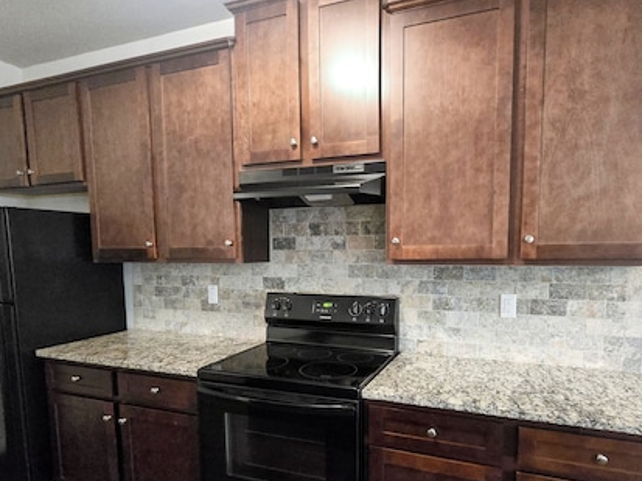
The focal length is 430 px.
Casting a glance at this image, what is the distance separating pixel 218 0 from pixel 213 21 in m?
0.24

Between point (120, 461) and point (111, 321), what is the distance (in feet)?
3.09

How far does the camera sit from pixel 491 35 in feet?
5.57

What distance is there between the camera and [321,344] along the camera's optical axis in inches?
89.0

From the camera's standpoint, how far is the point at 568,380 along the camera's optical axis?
1.64 metres

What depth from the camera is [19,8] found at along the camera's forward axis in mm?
2570

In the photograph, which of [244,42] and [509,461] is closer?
[509,461]

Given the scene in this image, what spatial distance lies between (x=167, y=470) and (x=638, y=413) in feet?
6.62

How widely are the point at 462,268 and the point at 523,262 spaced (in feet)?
1.33

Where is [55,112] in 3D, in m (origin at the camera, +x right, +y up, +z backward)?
(-1.55, 0.72, -2.70)

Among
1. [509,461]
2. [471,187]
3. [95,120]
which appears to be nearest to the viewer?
[509,461]

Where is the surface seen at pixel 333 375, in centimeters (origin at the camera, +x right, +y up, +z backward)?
(5, -57, -174)

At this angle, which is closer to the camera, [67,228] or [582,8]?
[582,8]

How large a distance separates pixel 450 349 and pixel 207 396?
1.17 meters

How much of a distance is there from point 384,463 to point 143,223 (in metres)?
1.77

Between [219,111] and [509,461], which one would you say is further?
[219,111]

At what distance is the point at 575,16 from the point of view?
5.20 ft

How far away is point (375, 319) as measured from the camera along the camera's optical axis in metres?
2.13

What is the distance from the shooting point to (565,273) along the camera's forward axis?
1849 millimetres

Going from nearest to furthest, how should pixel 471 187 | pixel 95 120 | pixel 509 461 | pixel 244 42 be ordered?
pixel 509 461 < pixel 471 187 < pixel 244 42 < pixel 95 120

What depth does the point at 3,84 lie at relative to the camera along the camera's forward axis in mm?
3277

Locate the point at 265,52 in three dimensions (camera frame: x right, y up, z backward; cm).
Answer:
(-25, 84, -209)

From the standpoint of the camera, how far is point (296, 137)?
6.62ft
